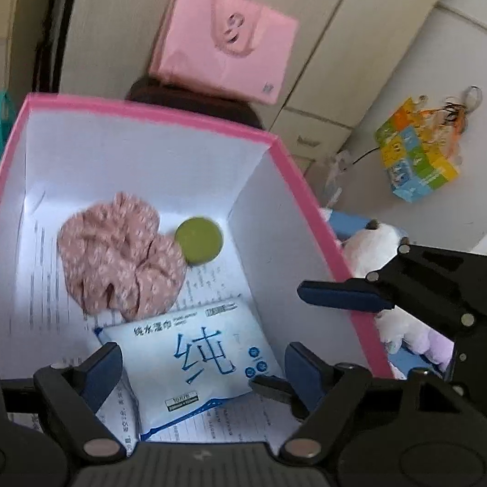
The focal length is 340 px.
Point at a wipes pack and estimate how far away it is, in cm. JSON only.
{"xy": [196, 357], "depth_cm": 22.6}
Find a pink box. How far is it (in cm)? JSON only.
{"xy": [307, 201], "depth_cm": 23.8}
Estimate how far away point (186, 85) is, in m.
0.745
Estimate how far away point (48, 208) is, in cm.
27.1
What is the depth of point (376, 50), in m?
0.839
